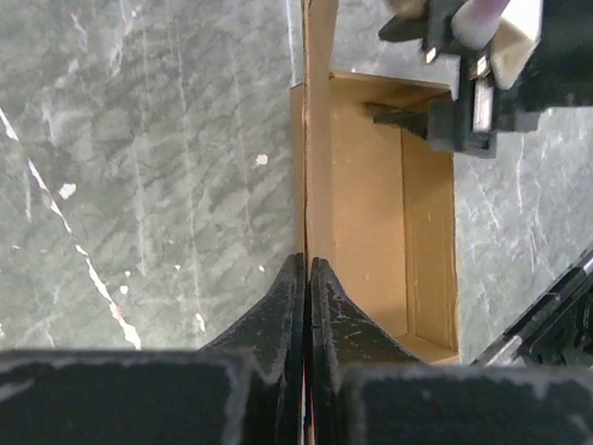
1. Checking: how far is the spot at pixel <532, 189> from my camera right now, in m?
0.423 meters.
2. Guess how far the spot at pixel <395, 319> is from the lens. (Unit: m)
0.342 meters.
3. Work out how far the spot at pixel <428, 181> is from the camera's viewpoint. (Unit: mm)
325 millimeters.
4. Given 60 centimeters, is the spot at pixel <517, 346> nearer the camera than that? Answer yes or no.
Yes.
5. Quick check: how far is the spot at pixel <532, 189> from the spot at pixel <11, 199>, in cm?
40.2 centimeters.
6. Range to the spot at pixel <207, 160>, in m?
0.284 meters.
